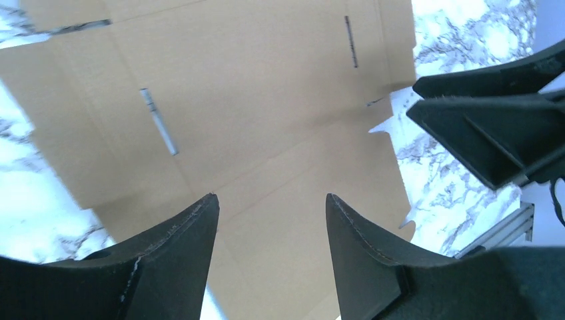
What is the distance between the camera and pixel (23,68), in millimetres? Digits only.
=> 160
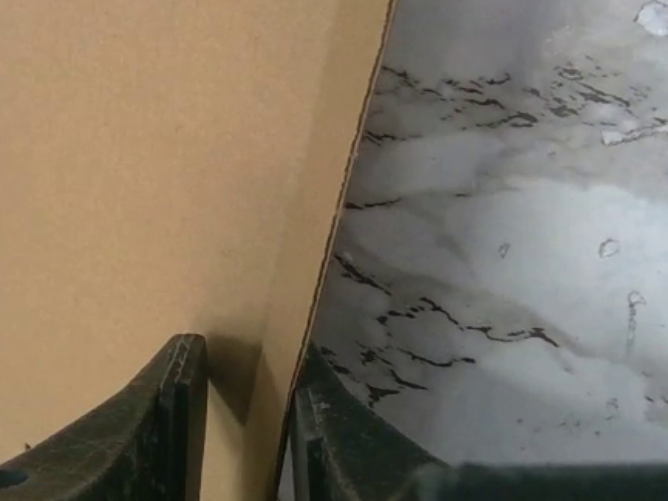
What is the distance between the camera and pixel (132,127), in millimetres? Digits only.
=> 167
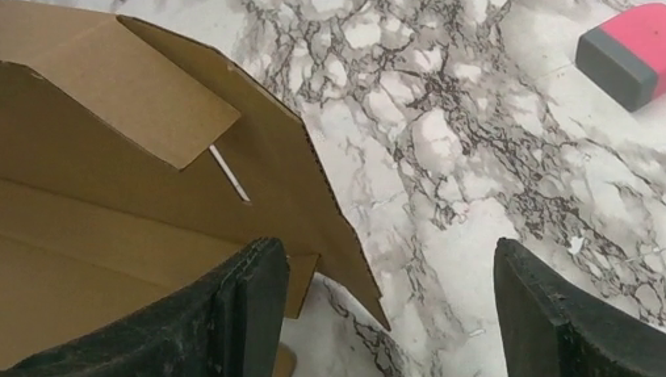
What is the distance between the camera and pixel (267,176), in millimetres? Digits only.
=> 186
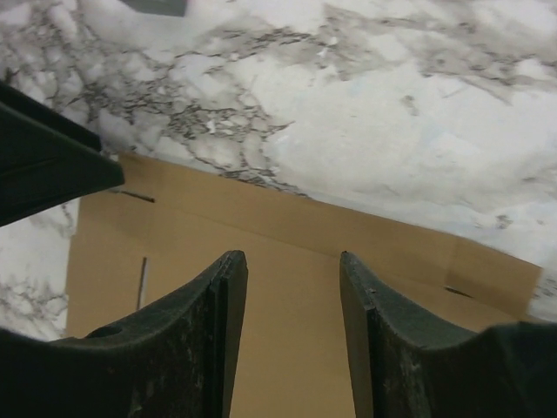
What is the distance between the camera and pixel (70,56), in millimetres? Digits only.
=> 305
